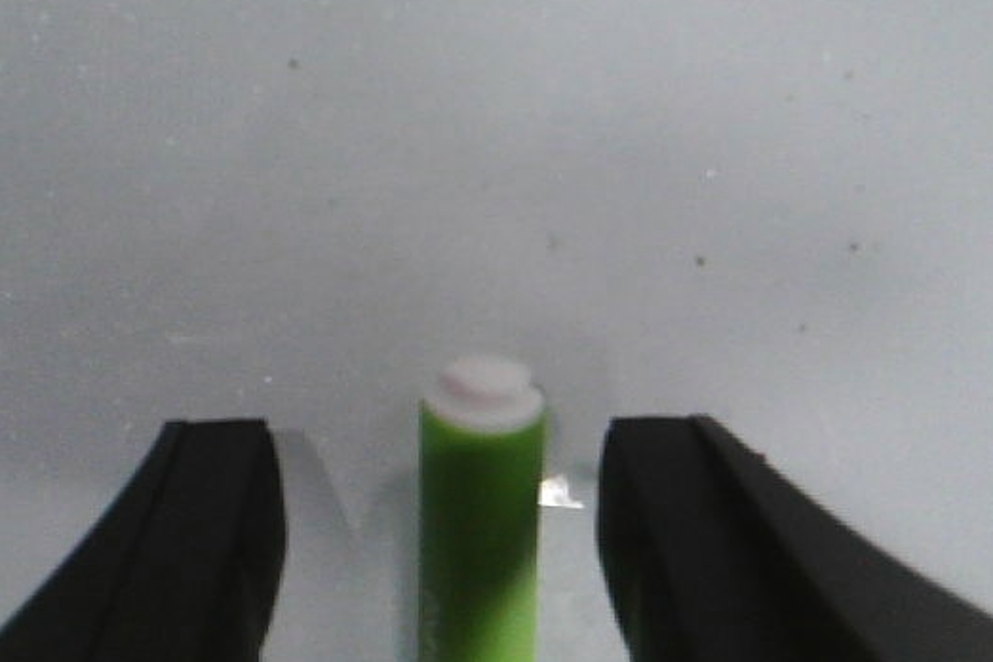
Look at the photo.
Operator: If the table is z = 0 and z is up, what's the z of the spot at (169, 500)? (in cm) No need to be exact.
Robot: 3 centimeters
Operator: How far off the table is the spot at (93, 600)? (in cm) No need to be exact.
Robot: 5 centimeters
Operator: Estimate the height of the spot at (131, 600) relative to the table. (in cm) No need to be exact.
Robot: 5 centimeters
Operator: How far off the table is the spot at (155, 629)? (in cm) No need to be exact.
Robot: 5 centimeters
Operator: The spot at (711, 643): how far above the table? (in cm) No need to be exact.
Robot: 5 centimeters
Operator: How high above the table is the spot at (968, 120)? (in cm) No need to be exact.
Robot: 0 centimeters
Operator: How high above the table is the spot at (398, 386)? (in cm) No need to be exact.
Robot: 0 centimeters
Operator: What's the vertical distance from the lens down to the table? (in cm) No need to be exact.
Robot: 12 centimeters
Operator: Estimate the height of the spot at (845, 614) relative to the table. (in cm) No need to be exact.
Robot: 6 centimeters
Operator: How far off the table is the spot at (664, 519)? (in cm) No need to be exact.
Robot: 4 centimeters
